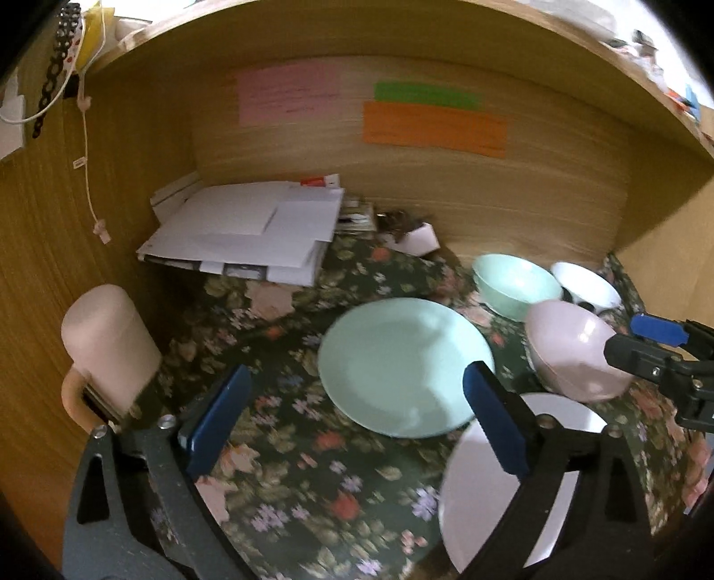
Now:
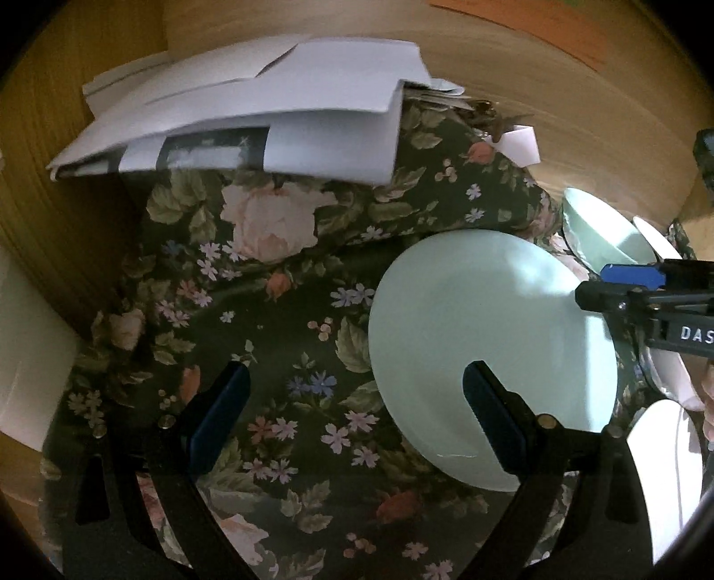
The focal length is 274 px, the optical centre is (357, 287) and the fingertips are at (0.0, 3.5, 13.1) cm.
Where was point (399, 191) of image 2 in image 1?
[333, 282]
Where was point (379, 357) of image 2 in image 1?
[324, 369]
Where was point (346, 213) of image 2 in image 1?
[307, 294]
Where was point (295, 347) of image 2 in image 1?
[282, 363]
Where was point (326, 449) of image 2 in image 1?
[294, 411]
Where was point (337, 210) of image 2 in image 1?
[303, 293]
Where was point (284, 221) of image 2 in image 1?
[277, 299]
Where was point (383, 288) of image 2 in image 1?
[329, 334]
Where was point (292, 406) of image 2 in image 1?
[278, 391]
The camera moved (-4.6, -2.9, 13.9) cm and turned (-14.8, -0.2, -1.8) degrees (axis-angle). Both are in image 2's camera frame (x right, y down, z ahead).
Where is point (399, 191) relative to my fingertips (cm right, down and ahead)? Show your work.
In image 1: (333, 282)
Lens distortion: small
With the camera's turn undone = (333, 282) rotated by (14.8, 0.2, 1.8) degrees = (334, 208)
Parallax in x = 334 - 399 = -65 px
Pixels from centre = 334 - 357 = -23 px
Depth = (focal length * move right - pixels from centre * move ahead) / parallax = (274 * (-4.6) - (-23) * 13.9) / (-65) = (-1260.4 - (-319.7)) / (-65) = -940.7 / (-65) = 14.5 cm
Right of the camera ≈ 2.3 cm
Down from the camera ≈ -5.4 cm
From the fingertips = (right, down, depth) - fingertips = (2.3, -5.4, 14.5) - (0.0, 3.5, 13.1) = (2.3, -8.9, 1.4) cm
Between the fingers? no
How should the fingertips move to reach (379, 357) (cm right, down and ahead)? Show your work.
In image 1: (324, 369)
Lens distortion: small
With the camera's turn undone = (324, 369) rotated by (14.8, 0.2, 1.8) degrees = (325, 295)
Parallax in y = 295 - 357 = -62 px
Pixels from centre = 295 - 287 = 8 px
Depth = (focal length * move down - pixels from centre * move ahead) / parallax = (274 * (-2.9) - 8 * 13.9) / (-62) = (-794.6 - 111.2) / (-62) = -905.8 / (-62) = 14.6 cm
Right of the camera = (x - centre x) * depth / focal length = (379 - 357) * 14.6 / 274 = 1.2 cm
Down from the camera = (y - centre y) * depth / focal length = (357 - 287) * 14.6 / 274 = 3.7 cm
From the fingertips = (right, down, depth) - fingertips = (1.2, 3.7, 14.6) - (0.0, 3.5, 13.1) = (1.2, 0.2, 1.5) cm
Between the fingers? maybe
